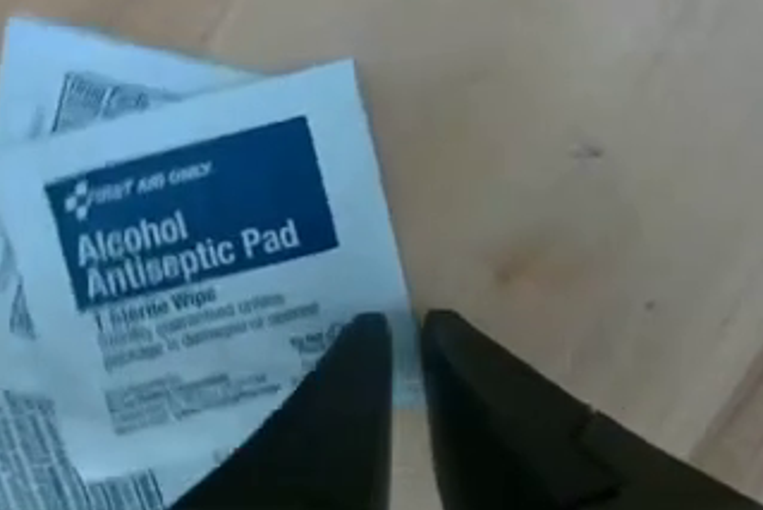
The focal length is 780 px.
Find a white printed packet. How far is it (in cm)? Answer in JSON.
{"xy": [197, 223], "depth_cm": 10.1}
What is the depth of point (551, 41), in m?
0.097
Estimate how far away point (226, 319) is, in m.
0.098
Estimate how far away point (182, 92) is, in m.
0.100
